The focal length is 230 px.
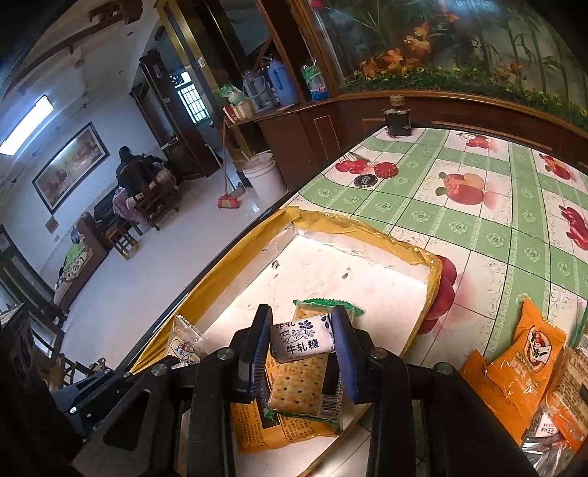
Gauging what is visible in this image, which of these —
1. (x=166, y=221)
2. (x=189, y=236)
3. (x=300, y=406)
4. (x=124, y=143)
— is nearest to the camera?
(x=300, y=406)

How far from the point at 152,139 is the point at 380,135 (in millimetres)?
4885

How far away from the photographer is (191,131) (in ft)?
9.661

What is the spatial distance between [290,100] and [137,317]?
209.2 cm

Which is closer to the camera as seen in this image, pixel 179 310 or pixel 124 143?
pixel 179 310

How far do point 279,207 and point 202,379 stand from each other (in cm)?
30.1

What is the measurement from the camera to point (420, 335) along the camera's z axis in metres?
0.156

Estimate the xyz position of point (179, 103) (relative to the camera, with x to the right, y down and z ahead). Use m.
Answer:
(-1.881, -2.339, 2.594)

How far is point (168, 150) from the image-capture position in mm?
3453

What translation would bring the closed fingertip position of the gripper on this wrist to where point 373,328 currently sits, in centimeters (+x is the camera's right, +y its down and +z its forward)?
(6.0, 2.7, 4.5)

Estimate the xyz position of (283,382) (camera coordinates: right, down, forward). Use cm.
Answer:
(-1.1, 8.4, 13.0)

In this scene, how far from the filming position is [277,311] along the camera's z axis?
0.220m

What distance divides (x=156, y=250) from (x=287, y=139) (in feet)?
6.349

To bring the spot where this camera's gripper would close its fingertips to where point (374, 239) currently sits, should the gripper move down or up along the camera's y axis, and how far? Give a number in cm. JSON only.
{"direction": "up", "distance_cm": 4.9}

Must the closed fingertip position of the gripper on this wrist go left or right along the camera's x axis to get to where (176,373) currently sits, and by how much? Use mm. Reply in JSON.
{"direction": "left", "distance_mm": 46}

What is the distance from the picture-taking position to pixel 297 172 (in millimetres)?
1601

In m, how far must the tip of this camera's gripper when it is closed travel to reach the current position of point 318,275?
0.106

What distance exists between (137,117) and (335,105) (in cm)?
441.9

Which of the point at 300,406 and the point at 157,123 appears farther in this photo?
the point at 157,123

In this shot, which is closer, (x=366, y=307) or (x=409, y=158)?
(x=366, y=307)

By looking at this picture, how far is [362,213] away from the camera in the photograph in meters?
0.280

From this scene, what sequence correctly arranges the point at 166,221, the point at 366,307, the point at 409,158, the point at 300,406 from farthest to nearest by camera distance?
the point at 166,221
the point at 409,158
the point at 366,307
the point at 300,406

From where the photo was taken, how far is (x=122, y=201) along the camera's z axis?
2.356 m

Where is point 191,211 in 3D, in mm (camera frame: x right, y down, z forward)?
(-1358, -525, 2572)

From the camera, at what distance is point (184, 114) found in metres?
2.732

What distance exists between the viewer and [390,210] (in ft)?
0.875

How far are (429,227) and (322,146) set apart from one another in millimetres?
1288
